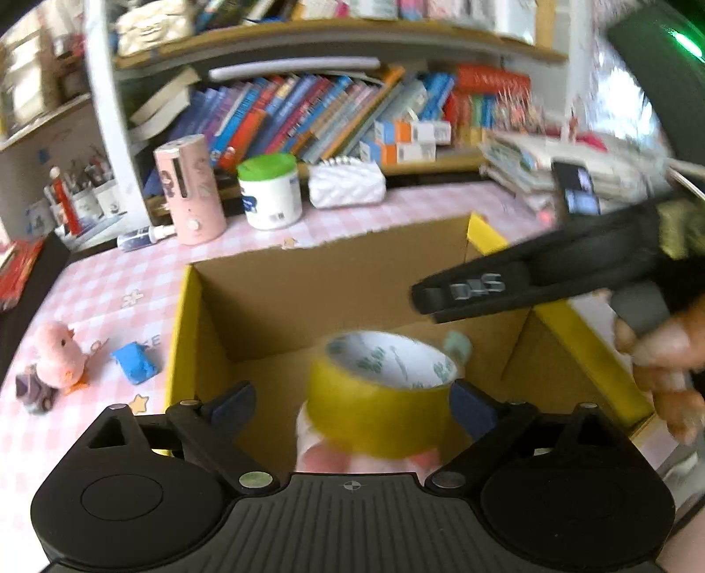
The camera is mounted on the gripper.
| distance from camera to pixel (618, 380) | 5.4 in |
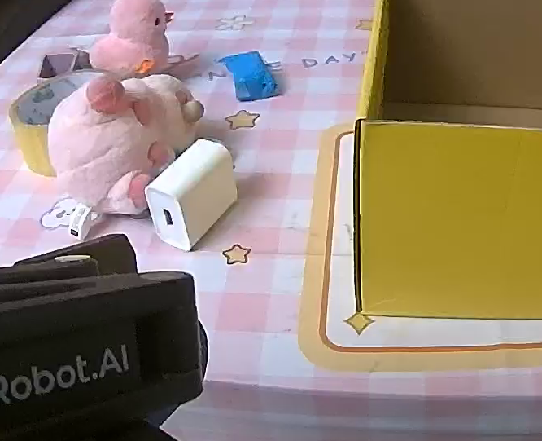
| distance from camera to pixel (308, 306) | 12.6 in |
